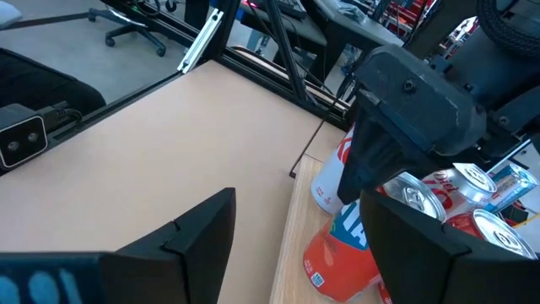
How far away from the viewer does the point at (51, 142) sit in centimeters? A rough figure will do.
approximately 30 cm
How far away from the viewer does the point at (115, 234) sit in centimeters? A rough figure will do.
approximately 26 cm
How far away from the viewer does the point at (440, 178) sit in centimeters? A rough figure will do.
approximately 29 cm
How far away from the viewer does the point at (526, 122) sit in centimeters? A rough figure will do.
approximately 15 cm
